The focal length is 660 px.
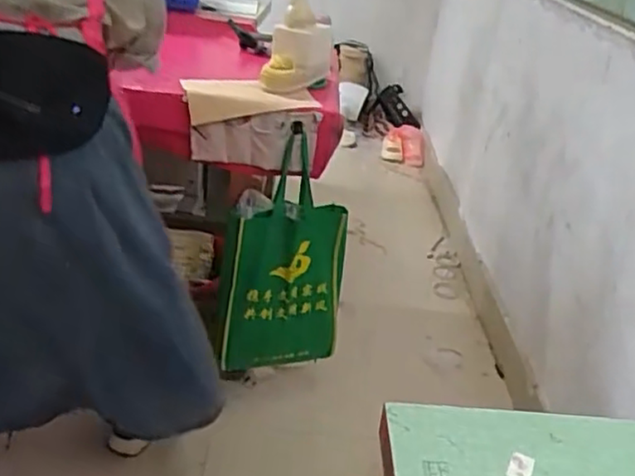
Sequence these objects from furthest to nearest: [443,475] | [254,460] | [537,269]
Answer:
[537,269]
[254,460]
[443,475]

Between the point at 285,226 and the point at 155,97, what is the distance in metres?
0.40

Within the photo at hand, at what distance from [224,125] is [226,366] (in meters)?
0.57

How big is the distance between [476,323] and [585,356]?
2.118ft

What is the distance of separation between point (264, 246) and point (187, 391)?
16.43 inches

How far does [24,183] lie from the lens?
3.064 ft

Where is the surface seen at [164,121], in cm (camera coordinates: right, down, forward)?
(-33.0, -25.2, 142.5)

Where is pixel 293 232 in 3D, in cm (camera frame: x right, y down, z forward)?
(-5.6, -1.2, 151.5)

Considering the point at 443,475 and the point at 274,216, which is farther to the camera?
the point at 274,216

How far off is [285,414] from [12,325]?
75.6cm

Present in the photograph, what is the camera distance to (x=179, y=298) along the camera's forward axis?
1.09m

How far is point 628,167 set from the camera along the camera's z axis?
4.610 ft

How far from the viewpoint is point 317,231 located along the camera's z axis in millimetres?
1515

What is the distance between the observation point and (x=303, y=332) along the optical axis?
1602mm

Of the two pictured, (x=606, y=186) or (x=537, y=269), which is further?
(x=537, y=269)

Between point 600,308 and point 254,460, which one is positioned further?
point 254,460

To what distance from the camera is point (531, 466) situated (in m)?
0.58

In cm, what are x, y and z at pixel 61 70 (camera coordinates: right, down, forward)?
(-34.5, -22.5, 88.9)

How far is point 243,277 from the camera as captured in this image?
151.1 cm

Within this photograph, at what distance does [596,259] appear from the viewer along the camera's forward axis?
143.2cm

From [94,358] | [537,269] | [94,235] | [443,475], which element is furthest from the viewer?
[537,269]

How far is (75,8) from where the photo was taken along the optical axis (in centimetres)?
91.4

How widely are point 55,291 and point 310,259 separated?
22.86 inches
